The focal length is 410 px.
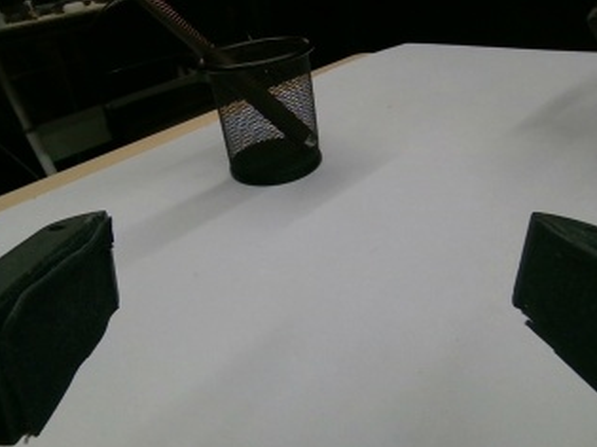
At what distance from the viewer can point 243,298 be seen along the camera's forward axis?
0.238m

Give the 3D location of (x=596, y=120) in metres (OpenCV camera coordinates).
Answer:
(0.266, -0.093, 0.374)

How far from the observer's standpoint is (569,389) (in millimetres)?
171

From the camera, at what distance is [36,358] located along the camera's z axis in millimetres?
66

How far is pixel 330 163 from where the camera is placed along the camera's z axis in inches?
14.37

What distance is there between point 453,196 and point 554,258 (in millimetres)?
229

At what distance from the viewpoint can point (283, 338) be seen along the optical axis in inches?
8.30

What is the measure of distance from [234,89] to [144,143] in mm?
211

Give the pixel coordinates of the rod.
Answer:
[199,40]

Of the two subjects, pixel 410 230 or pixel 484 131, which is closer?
pixel 410 230

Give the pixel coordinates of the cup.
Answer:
(270, 110)

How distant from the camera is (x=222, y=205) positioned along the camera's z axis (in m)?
0.330

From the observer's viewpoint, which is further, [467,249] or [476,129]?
[476,129]

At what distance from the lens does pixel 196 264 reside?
0.270 m

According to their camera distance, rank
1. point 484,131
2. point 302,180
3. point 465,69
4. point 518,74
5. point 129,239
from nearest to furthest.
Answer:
1. point 129,239
2. point 302,180
3. point 484,131
4. point 518,74
5. point 465,69

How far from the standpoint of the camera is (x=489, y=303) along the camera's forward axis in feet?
0.700

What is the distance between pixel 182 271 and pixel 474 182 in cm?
22.1

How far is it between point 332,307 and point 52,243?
168 mm

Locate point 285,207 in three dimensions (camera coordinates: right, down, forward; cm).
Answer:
(-1.0, -1.2, 31.5)
